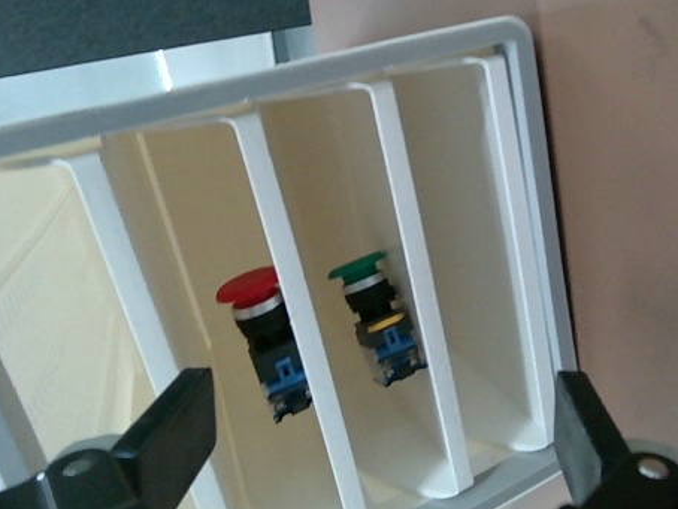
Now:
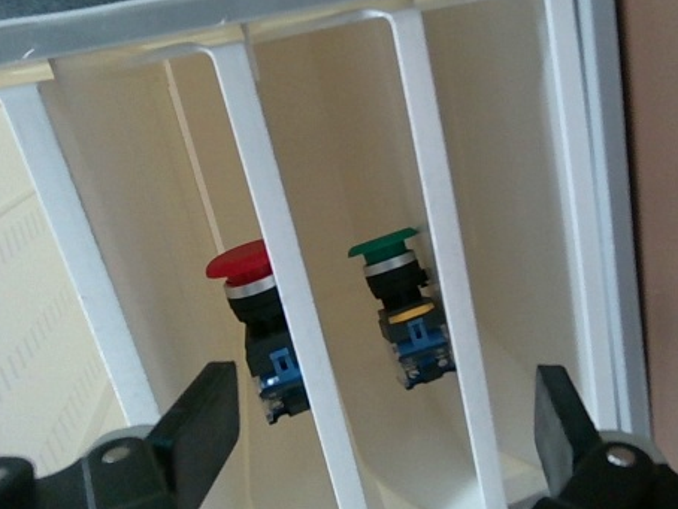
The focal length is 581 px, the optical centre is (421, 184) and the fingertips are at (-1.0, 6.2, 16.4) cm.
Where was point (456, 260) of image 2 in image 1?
[425, 275]
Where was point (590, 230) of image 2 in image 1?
[527, 245]
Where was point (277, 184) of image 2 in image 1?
[285, 222]
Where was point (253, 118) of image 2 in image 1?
[266, 171]
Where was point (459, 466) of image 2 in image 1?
[427, 449]
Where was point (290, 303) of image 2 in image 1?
[296, 318]
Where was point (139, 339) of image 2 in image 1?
[176, 355]
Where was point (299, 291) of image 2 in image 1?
[303, 308]
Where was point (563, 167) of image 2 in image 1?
[504, 197]
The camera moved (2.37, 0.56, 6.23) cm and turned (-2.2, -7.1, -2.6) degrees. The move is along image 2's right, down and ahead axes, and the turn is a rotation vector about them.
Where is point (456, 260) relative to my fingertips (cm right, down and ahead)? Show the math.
Match in image 1: (425, 275)
Lens distortion: small
With the camera's turn undone = (425, 275) rotated by (2.2, 7.1, 2.6) degrees = (494, 255)
Parallax in x = 494 − 456 = 38 px
Pixels from centre = 494 − 421 = 73 px
Depth = (focal length × move right − pixels from centre × move ahead) ÷ parallax = (581 × 2.37 − 73 × 6.23) ÷ 38 = (1376.97 − 454.79) ÷ 38 = 922.18 ÷ 38 = 24.3 cm
Right of the camera = (x − centre x) × depth ÷ focal length = (456 − 421) × 24.3 ÷ 581 = 1.5 cm
Down from the camera = (y − centre y) × depth ÷ focal length = (260 − 184) × 24.3 ÷ 581 = 3.2 cm
Offset = (right, down, depth) − fingertips = (1.5, 3.2, 24.3) − (-1.0, 6.2, 16.4) = (2.5, -3.0, 7.9) cm
Between the fingers? no
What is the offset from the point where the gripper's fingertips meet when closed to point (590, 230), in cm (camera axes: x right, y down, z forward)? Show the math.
Match in image 1: (527, 245)
Lens distortion: small
With the camera's turn undone = (527, 245) rotated by (2.2, 7.1, 2.6) degrees = (600, 231)
Parallax in x = 600 − 590 = 10 px
Pixels from centre = 600 − 421 = 179 px
Depth = (focal length × move right − pixels from centre × move ahead) ÷ parallax = (581 × 2.37 − 179 × 6.23) ÷ 10 = (1376.97 − 1115.17) ÷ 10 = 261.8 ÷ 10 = 26.2 cm
Right of the camera = (x − centre x) × depth ÷ focal length = (590 − 421) × 26.2 ÷ 581 = 7.6 cm
Down from the camera = (y − centre y) × depth ÷ focal length = (230 − 184) × 26.2 ÷ 581 = 2.1 cm
Offset = (right, down, depth) − fingertips = (7.6, 2.1, 26.2) − (-1.0, 6.2, 16.4) = (8.6, -4.1, 9.8) cm
Between the fingers? no
